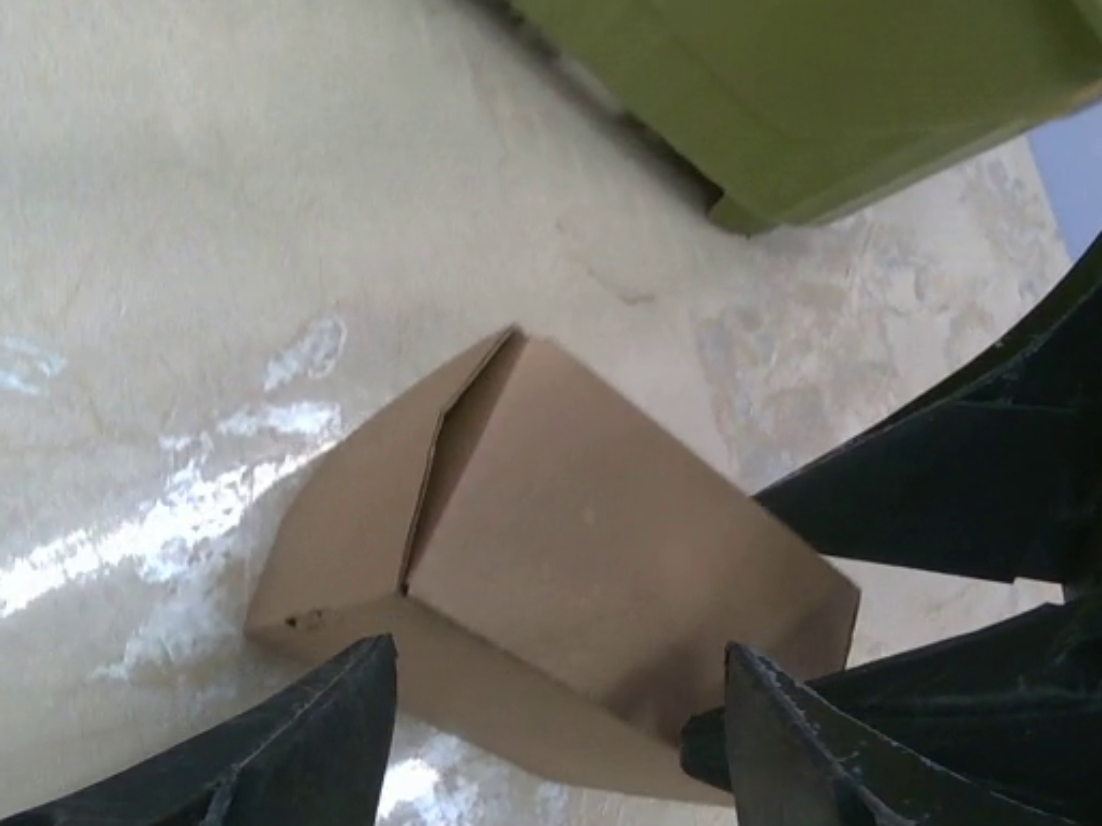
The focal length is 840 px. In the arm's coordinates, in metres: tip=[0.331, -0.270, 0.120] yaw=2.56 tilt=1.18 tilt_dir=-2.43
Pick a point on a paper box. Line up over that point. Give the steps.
Paper box: at (558, 567)
Going straight down, the gripper lands at: (542, 661)
Error right in the picture ≈ 0.002 m
Error up in the picture ≈ 0.018 m
Picture right, in the arm's axes = (cos(yaw), sin(yaw)) = (cos(2.56), sin(2.56)) = (-0.836, 0.549)
Picture up, in the arm's axes = (-sin(yaw), cos(yaw)) = (-0.549, -0.836)
Move = error right × picture right + error up × picture up = 0.002 × (-0.836, 0.549) + 0.018 × (-0.549, -0.836) = (-0.012, -0.014) m
Target = tip + move = (0.331, -0.270) + (-0.012, -0.014) = (0.319, -0.284) m
Length of the move = √((-0.012)² + (-0.014)²) = 0.018 m
Already lined up (within 0.02 m)? 0.018 < 0.02, so yes
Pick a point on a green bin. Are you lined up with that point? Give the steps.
Green bin: at (811, 108)
Going straight down, the gripper lands at: (542, 661)
Error right in the picture ≈ 0.111 m
Error up in the picture ≈ 0.189 m
Picture right, in the arm's axes = (cos(yaw), sin(yaw)) = (cos(2.56), sin(2.56)) = (-0.836, 0.549)
Picture up, in the arm's axes = (-sin(yaw), cos(yaw)) = (-0.549, -0.836)
Move = error right × picture right + error up × picture up = 0.111 × (-0.836, 0.549) + 0.189 × (-0.549, -0.836) = (-0.197, -0.097) m
Target = tip + move = (0.331, -0.270) + (-0.197, -0.097) = (0.134, -0.367) m
Length of the move = √((-0.197)² + (-0.097)²) = 0.220 m
Lined up (within 0.02 m)? 0.220 ≥ 0.02, so no
